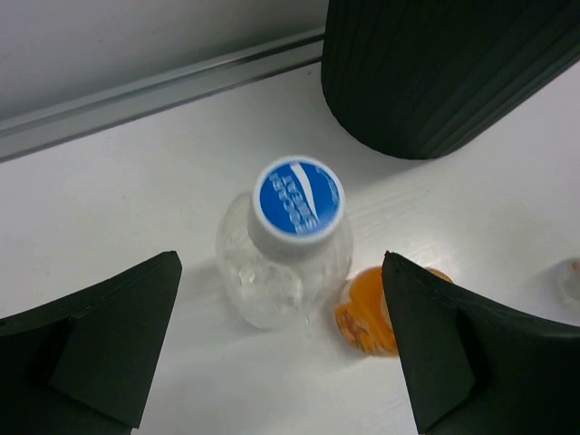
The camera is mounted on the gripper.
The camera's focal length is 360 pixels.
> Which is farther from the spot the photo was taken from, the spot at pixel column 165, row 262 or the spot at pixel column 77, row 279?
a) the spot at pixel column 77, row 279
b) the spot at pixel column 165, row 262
a
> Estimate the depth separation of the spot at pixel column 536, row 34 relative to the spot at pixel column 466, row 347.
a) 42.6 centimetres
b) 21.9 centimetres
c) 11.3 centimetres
c
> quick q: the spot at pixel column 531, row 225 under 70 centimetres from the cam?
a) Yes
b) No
a
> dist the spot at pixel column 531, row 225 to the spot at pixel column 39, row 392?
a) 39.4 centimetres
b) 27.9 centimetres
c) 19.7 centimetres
a
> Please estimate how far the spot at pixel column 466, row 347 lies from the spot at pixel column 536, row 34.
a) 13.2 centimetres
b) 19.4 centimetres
b
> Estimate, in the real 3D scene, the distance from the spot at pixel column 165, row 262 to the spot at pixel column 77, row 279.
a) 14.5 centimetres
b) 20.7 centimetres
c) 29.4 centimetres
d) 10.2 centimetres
b
